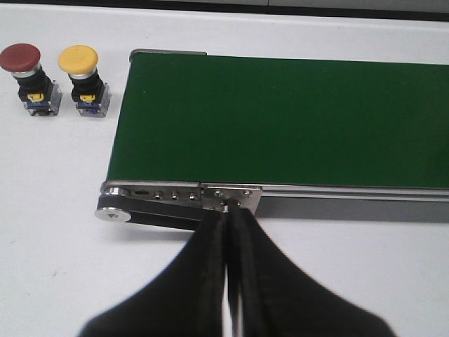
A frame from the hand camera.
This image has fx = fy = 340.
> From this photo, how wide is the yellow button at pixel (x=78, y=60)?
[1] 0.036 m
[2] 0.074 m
[1] 0.036 m
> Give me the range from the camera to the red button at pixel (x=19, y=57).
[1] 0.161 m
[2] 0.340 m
[2] 0.340 m
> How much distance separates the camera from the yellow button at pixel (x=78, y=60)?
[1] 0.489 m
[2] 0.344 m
[2] 0.344 m
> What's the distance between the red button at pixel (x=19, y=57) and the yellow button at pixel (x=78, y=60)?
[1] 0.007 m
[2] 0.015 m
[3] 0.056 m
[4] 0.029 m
[3] 0.056 m
